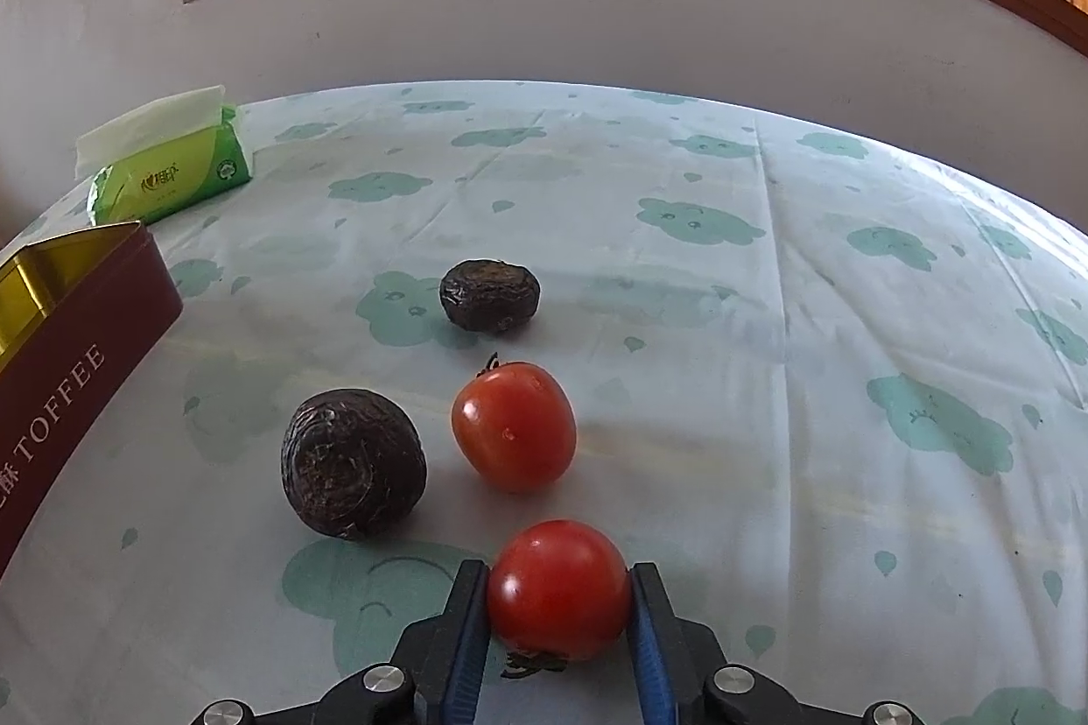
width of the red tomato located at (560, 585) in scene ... 30 mm
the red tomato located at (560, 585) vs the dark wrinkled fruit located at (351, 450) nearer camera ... The red tomato
